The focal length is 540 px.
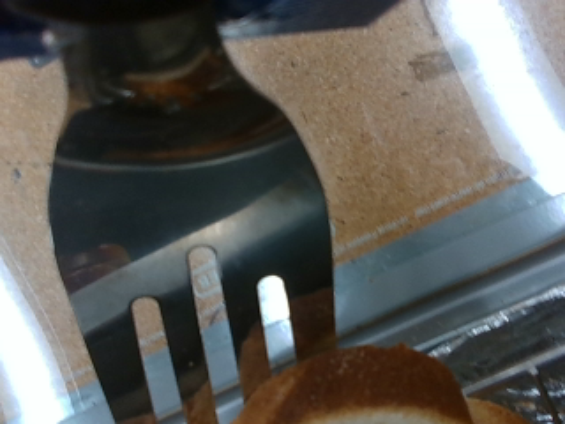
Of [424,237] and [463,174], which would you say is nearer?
[424,237]

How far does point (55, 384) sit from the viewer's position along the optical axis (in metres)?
0.29

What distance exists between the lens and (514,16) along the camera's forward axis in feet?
0.82

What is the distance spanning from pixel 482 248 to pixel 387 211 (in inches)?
3.00

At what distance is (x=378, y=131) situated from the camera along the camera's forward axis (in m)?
0.26

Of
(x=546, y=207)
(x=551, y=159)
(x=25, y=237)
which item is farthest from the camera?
(x=25, y=237)

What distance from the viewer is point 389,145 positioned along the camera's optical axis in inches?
10.24

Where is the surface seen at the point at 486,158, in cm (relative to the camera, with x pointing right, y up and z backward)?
(9.2, 2.4, -25.6)

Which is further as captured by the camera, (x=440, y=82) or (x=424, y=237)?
(x=440, y=82)

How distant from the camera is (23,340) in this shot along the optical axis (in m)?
0.29

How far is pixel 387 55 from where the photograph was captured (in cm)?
25.6

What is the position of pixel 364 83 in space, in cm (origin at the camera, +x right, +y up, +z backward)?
(3.5, 6.0, -25.9)

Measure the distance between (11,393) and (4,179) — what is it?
0.12 m

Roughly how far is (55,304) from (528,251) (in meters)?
0.23

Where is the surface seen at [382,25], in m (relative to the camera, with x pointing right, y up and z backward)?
(0.043, 0.087, -0.255)

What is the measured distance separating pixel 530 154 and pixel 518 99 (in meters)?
0.03

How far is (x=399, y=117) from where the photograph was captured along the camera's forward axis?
258 mm

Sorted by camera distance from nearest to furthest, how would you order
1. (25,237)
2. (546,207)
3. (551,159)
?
(546,207), (551,159), (25,237)

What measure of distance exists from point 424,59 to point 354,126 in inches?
1.76

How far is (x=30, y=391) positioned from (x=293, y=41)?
0.23m

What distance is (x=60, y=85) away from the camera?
27.4cm

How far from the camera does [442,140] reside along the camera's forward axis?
257 mm

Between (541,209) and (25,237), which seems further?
(25,237)
